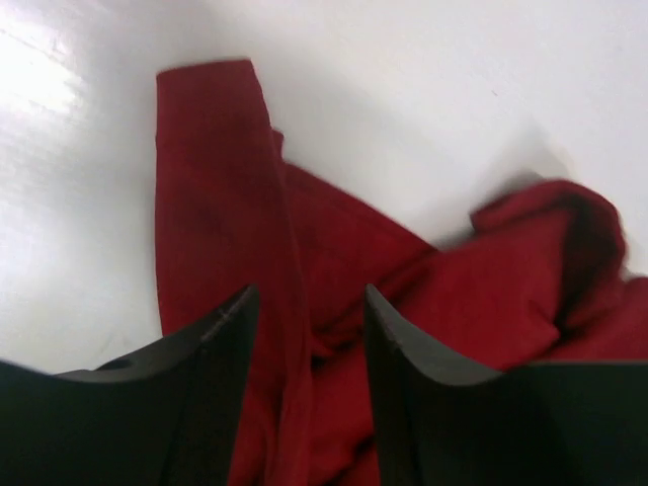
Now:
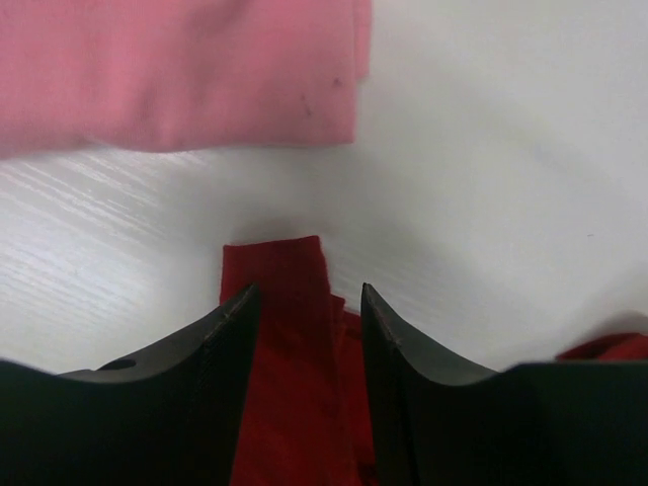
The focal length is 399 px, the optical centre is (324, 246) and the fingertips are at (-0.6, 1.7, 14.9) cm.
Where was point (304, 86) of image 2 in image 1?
out of view
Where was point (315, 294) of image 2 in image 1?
[251, 121]
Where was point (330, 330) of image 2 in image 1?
[275, 170]
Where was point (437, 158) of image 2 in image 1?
out of view
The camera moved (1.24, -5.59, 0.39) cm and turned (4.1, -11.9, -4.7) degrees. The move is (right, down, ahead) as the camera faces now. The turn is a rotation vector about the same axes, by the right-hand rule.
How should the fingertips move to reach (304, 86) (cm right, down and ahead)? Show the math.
Same point in image 1: out of view, so can't triangulate
Estimated depth: about 13.1 cm
Right of the camera = (x - centre x) * depth / focal length = (304 - 324) * 13.1 / 399 = -0.7 cm
Down from the camera = (y - centre y) * depth / focal length = (86 - 246) * 13.1 / 399 = -5.3 cm
Offset = (right, down, depth) - fingertips = (-0.7, -5.3, 13.1) - (-0.6, 1.7, 14.9) = (-0.1, -7.0, -1.8) cm
Is that point where the fingertips would close? no
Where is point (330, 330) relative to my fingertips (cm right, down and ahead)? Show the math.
Same point in image 1: (275, 170)
Lens distortion: small
With the camera's turn undone = (275, 170) rotated by (-4.1, 11.9, 4.7) degrees = (363, 199)
Parallax in y = 199 - 330 = -131 px
Pixels from centre = 199 - 246 = -47 px
Depth = (focal length * move down - pixels from centre * move ahead) / parallax = (399 * (-5.59) - (-47) * 0.39) / (-131) = (-2230.41 - (-18.33)) / (-131) = -2212.08 / (-131) = 16.9 cm
Right of the camera = (x - centre x) * depth / focal length = (330 - 324) * 16.9 / 399 = 0.3 cm
Down from the camera = (y - centre y) * depth / focal length = (330 - 246) * 16.9 / 399 = 3.6 cm
Offset = (right, down, depth) - fingertips = (0.3, 3.6, 16.9) - (-0.6, 1.7, 14.9) = (0.9, 1.9, 2.0) cm
Is that point where the fingertips would close? no
